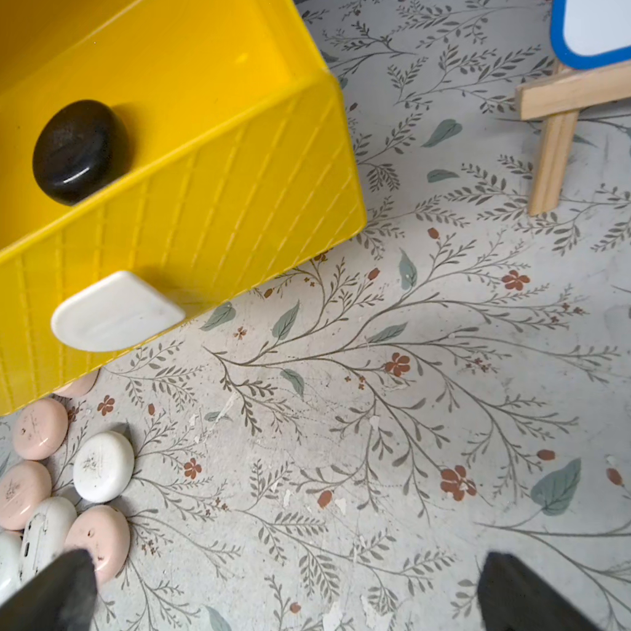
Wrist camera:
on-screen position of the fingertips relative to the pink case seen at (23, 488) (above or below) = below
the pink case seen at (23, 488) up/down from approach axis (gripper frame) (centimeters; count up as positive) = -16.1
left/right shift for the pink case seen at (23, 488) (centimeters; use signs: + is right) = -21.5
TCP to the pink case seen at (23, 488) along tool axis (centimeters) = 18.3
